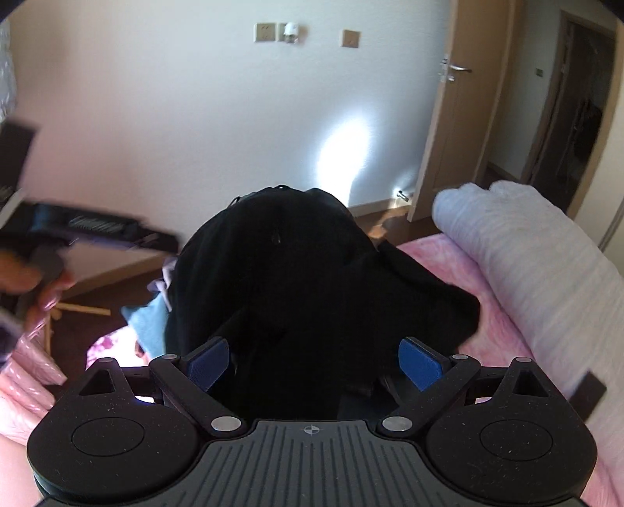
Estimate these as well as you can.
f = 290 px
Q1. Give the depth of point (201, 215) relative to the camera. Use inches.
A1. 53.3

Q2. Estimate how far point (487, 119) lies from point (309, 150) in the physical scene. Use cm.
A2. 129.8

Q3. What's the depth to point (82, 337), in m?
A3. 1.064

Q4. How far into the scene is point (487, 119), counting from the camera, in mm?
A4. 1491

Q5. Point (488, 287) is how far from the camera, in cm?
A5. 64.1

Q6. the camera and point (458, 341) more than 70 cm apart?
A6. no

